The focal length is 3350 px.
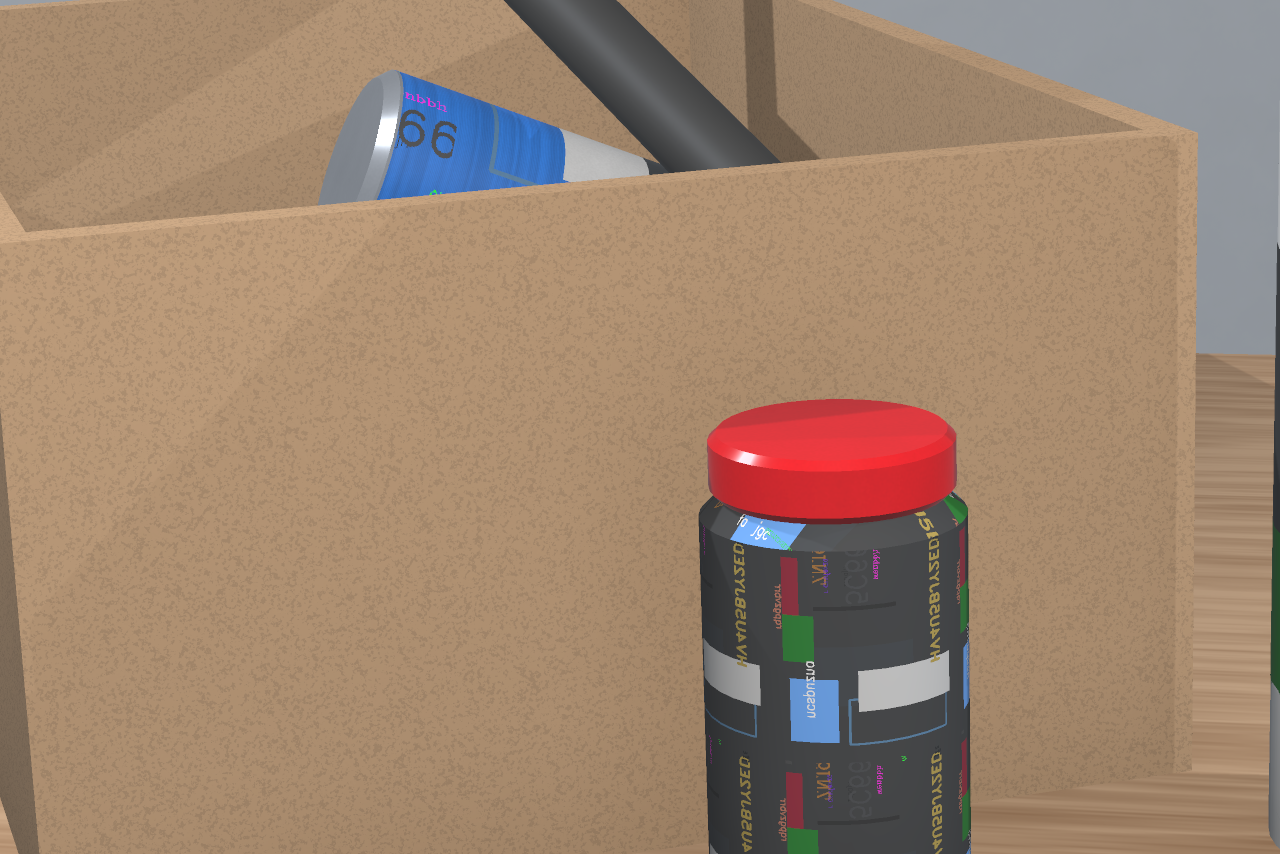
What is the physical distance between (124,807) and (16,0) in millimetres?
2606

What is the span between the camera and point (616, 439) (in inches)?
31.98

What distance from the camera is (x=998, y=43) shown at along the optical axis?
345.2 cm

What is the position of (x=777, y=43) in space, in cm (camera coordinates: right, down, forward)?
(4.6, -12.7, 111.0)

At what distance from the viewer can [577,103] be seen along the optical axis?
3.927 feet

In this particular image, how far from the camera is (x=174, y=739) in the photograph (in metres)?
0.798

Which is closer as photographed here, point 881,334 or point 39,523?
point 39,523

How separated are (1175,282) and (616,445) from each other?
150 millimetres

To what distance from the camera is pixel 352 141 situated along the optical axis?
1.058m

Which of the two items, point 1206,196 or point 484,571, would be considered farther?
point 1206,196

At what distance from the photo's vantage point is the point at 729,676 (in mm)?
774

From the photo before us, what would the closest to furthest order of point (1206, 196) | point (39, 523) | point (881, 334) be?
point (39, 523) < point (881, 334) < point (1206, 196)

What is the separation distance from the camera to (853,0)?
3.419m

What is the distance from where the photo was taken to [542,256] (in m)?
0.795

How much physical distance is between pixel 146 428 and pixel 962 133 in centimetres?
29.0

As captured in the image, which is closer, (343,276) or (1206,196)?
(343,276)

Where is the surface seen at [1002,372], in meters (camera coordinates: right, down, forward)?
(0.091, -0.014, 0.838)

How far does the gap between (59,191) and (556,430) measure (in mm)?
396

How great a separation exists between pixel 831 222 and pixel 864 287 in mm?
19

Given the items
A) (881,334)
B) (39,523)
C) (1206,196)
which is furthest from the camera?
(1206,196)

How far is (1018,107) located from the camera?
0.920 m

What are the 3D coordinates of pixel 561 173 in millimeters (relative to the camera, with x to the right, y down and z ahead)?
(-24, -79, 1046)

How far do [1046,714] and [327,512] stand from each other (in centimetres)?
20.0
